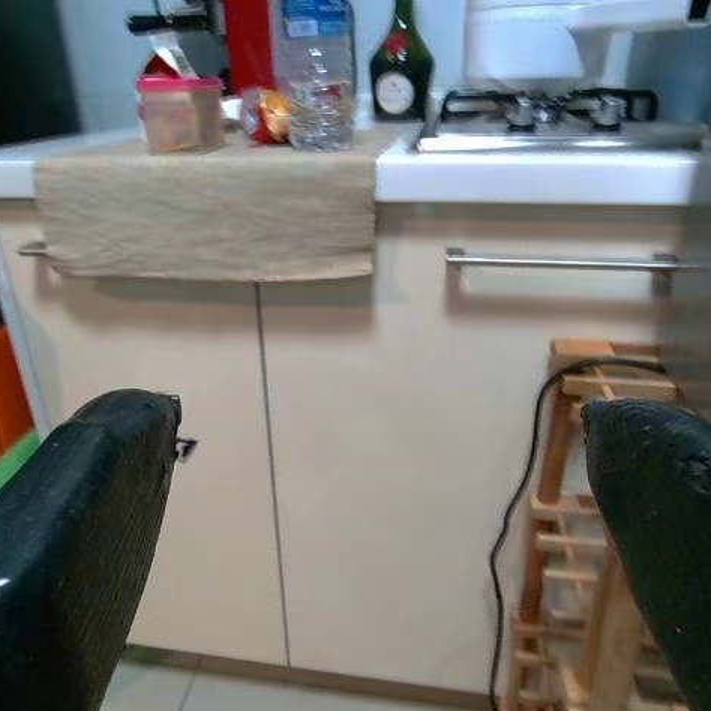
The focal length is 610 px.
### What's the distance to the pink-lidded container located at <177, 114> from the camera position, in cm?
56.8

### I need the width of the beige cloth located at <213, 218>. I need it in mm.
114

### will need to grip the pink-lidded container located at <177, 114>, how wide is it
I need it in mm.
76

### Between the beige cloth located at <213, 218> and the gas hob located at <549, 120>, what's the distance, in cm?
33.7

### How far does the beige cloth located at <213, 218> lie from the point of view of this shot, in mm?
557

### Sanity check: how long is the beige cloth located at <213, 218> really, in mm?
330

